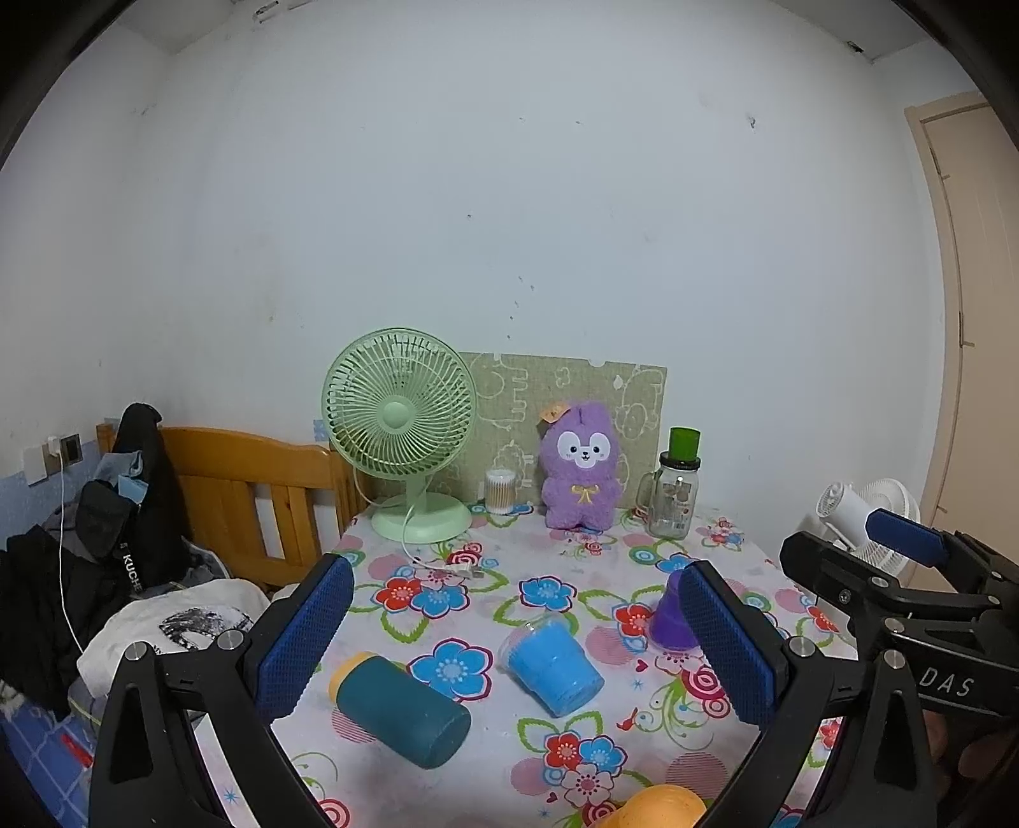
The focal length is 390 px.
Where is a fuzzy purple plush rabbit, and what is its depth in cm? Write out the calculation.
Pixel: (581, 490)
Endpoints: (576, 403), (583, 526)
Apparent span = √((583 − 576)² + (526 − 403)²) = 123 px
Physical span ≈ 21.9 cm
Depth = focal length × physical span / apparent span = 390 × 21.9 / 123 = 69.4 cm
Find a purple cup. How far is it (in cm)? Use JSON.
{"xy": [670, 630], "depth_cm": 36.2}
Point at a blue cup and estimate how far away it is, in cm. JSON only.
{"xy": [539, 653], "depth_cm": 30.3}
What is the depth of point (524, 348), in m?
0.69
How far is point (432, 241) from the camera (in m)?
0.64
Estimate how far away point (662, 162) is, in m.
0.59
